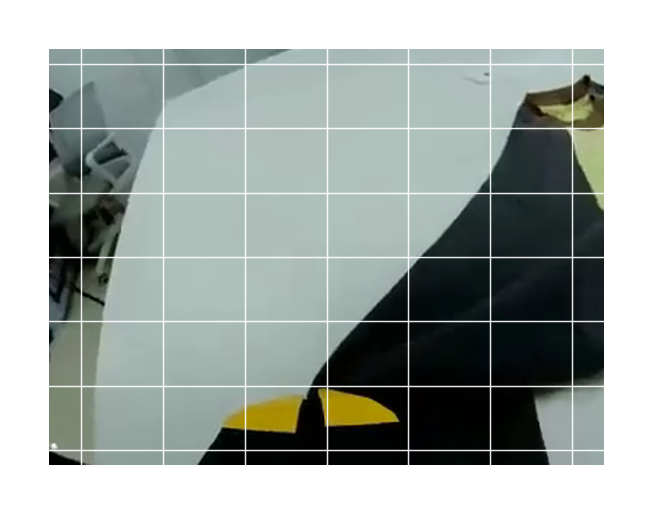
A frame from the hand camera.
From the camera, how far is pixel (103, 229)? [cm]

I'd estimate 174.3 cm.

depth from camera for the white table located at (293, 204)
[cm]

24.5 cm or so.

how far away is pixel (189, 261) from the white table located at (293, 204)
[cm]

Looks like 9.1 cm.

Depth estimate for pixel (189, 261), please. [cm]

The depth is 23.3 cm.

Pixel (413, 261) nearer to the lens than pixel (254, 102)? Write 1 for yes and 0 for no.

1

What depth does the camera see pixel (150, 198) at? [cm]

Looks like 33.4 cm.

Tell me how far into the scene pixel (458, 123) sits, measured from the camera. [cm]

About 27.2 cm.

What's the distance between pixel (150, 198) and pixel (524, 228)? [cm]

Looks like 36.5 cm.

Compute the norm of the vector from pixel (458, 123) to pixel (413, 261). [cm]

Roughly 17.4 cm in a straight line.

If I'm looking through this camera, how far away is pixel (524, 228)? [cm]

It's roughly 16.6 cm from the lens.

